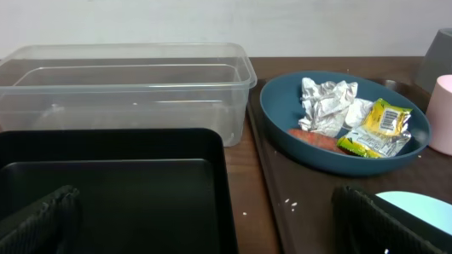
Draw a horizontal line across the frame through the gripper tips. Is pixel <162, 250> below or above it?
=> Below.
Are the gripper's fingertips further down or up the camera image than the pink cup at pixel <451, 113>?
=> Down.
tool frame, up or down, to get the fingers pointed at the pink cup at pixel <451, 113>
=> Down.
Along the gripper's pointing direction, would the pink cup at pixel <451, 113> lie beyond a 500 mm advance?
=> Nope.
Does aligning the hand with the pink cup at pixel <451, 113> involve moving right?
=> Yep.
